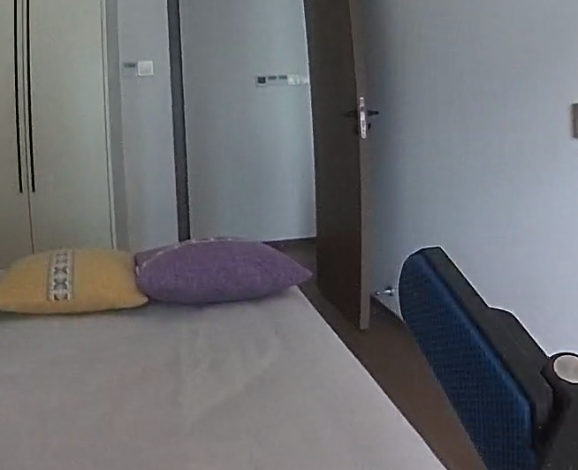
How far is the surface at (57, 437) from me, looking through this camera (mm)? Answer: approx. 739mm
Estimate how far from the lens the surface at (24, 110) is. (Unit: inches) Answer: approx. 80.2in
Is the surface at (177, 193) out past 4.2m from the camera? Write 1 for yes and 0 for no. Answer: 0
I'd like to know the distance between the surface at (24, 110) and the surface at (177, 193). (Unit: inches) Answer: approx. 32.8in
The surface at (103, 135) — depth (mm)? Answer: approx. 2119mm
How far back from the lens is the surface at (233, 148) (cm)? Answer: approx. 304.0cm
